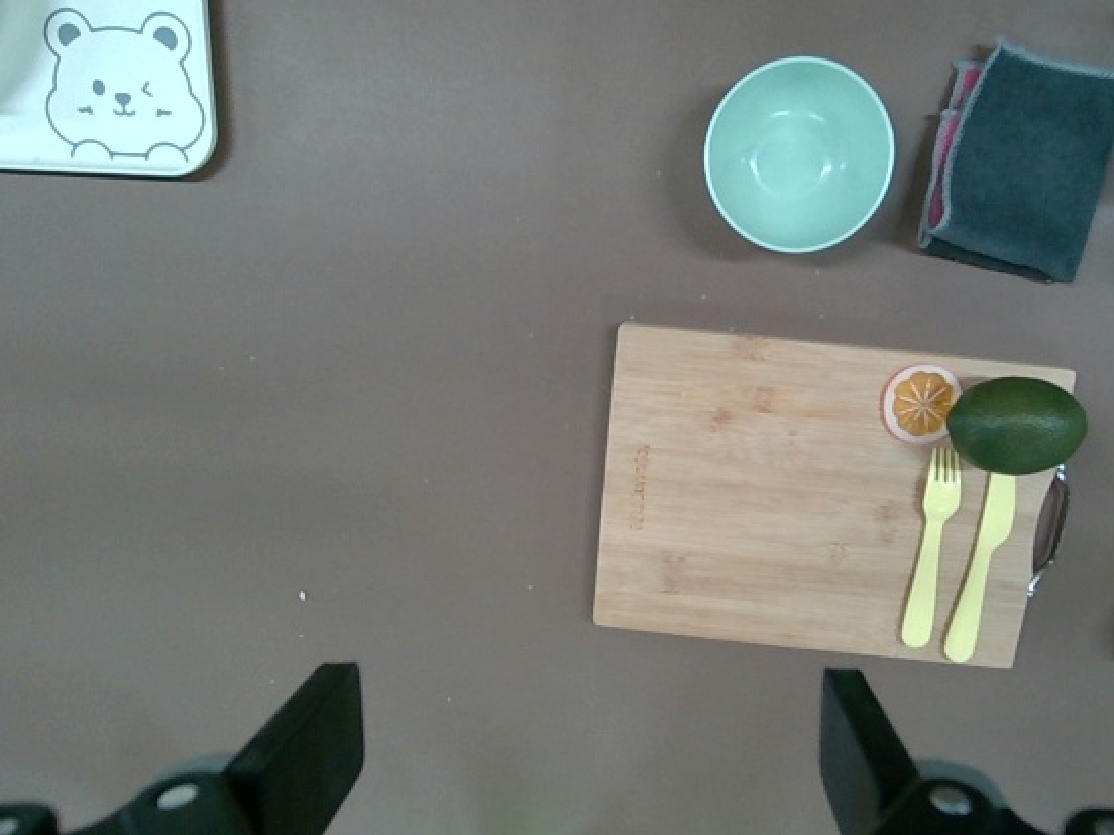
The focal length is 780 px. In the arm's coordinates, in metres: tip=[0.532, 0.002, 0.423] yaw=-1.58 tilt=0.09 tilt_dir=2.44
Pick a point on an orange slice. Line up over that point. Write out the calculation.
Orange slice: at (921, 394)
Spot straight below the gripper: (663, 380)
Error right in the image ~ 0.184 m
Error up in the image ~ -0.009 m
Image right, in the arm's axes = (cos(yaw), sin(yaw)) = (cos(-1.58), sin(-1.58)) = (-0.009, -1.000)
Image up, in the arm's axes = (-sin(yaw), cos(yaw)) = (1.000, -0.009)
Move = error right * image right + error up * image up = 0.184 * (-0.009, -1.000) + (-0.009) * (1.000, -0.009) = (-0.011, -0.184) m
Target = tip + move = (0.532, 0.002) + (-0.011, -0.184) = (0.521, -0.182) m
Distance to move = sqrt((-0.011)**2 + (-0.184)**2) = 0.184 m
Lined up before moving (within 0.02 m)? 0.184 >= 0.02, so no
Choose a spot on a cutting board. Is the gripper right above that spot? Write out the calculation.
Cutting board: at (763, 521)
Spot straight below the gripper: (663, 380)
Error right in the image ~ 0.075 m
Error up in the image ~ -0.107 m
Image right, in the arm's axes = (cos(yaw), sin(yaw)) = (cos(-1.58), sin(-1.58)) = (-0.009, -1.000)
Image up, in the arm's axes = (-sin(yaw), cos(yaw)) = (1.000, -0.009)
Move = error right * image right + error up * image up = 0.075 * (-0.009, -1.000) + (-0.107) * (1.000, -0.009) = (-0.108, -0.074) m
Target = tip + move = (0.532, 0.002) + (-0.108, -0.074) = (0.424, -0.072) m
Distance to move = sqrt((-0.108)**2 + (-0.074)**2) = 0.131 m
Lined up (within 0.02 m)? 0.131 >= 0.02, so no
